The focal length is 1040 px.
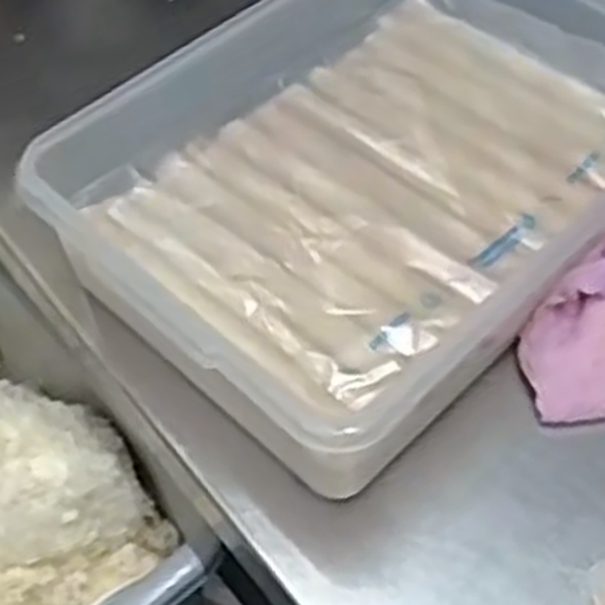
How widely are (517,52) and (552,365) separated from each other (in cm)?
23.1

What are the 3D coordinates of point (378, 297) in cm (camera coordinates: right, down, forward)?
(4.3, -0.3, 58.2)

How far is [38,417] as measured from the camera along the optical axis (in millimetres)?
673

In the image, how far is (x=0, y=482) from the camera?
2.114 ft

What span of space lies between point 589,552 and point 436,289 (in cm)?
16.0

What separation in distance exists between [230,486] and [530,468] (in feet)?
0.54

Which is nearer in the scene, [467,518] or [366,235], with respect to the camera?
[467,518]

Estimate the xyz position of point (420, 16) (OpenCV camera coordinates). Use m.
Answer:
(0.084, -0.203, 0.730)

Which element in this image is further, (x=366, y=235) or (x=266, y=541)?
(x=366, y=235)

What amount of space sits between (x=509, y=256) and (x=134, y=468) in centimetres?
29.4

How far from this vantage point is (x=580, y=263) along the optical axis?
605 mm

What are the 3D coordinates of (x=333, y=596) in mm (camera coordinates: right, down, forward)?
(16, 148, 533)

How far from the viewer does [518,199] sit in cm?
62.7

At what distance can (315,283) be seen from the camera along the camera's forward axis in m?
0.59

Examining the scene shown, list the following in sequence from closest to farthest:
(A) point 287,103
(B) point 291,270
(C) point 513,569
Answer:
(C) point 513,569
(B) point 291,270
(A) point 287,103

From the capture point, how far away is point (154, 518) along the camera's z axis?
2.389 ft

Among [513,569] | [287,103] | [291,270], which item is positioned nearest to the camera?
[513,569]

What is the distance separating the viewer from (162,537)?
73.0 cm

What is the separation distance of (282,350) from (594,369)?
0.578 feet

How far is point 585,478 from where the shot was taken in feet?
1.86

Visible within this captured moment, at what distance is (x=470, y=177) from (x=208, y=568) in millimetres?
288

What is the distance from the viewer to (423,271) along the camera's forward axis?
590 mm
